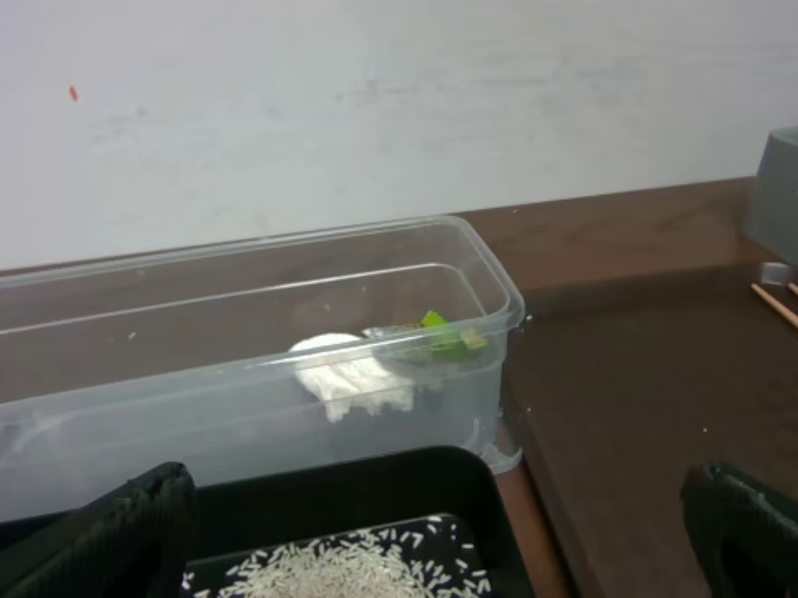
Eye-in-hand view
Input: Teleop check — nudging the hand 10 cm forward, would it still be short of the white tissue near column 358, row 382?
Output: Yes
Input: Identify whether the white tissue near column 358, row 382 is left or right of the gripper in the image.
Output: Left
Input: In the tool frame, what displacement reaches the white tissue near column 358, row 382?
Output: 3.8 cm to the left, 7.8 cm down and 14.4 cm forward
